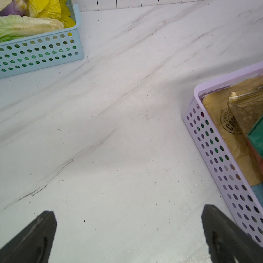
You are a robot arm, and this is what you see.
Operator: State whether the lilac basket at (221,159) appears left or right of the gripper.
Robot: To reach the lilac basket at (221,159), the hand has to go right.
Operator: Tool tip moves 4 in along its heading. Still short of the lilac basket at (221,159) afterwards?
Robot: Yes.
